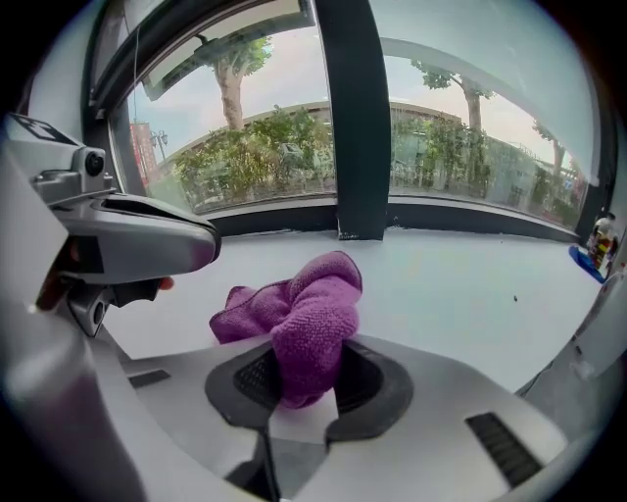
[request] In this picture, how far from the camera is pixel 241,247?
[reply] 10.8 in
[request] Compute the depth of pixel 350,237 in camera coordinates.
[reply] 9.6 in
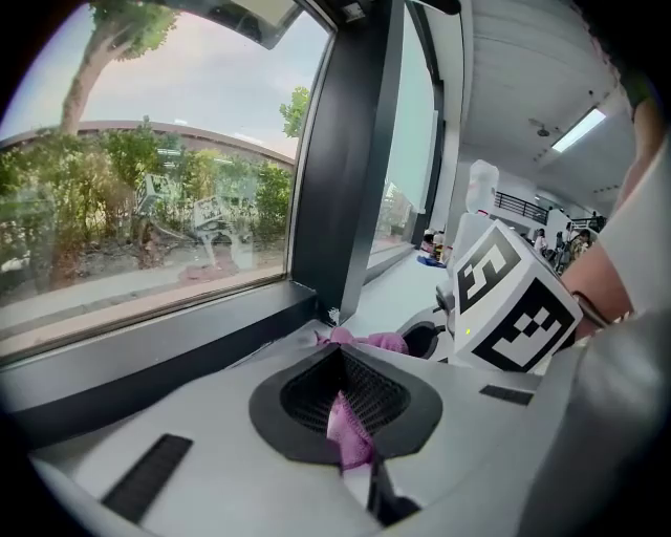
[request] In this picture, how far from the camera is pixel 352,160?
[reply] 7.3 in
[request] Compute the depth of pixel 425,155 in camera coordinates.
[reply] 45.1 in
